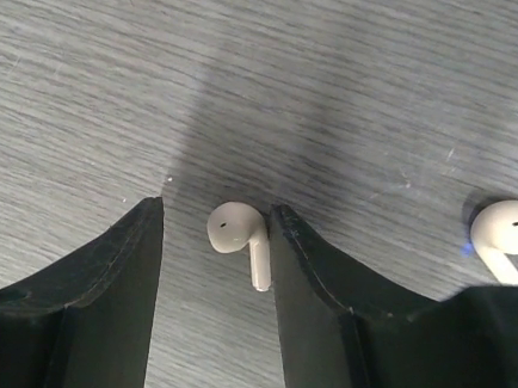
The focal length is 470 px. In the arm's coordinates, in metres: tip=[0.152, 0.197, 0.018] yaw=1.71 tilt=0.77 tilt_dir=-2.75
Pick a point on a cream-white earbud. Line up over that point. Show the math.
Cream-white earbud: at (509, 227)
Spot straight below the gripper: (213, 218)
Offset right in the picture ≈ 0.084 m
Offset up in the picture ≈ 0.003 m
Picture right, in the arm's axes = (cos(yaw), sin(yaw)) = (cos(1.71), sin(1.71)) = (-0.139, 0.990)
Picture up, in the arm's axes = (-sin(yaw), cos(yaw)) = (-0.990, -0.139)
Move = offset right × picture right + offset up × picture up = 0.084 × (-0.139, 0.990) + 0.003 × (-0.990, -0.139) = (-0.015, 0.083) m
Goal = tip + move = (0.152, 0.197) + (-0.015, 0.083) = (0.137, 0.280) m
Length of the move = √((-0.015)² + 0.083²) = 0.084 m
Lined up already (within 0.02 m)? 0.084 ≥ 0.02, so no
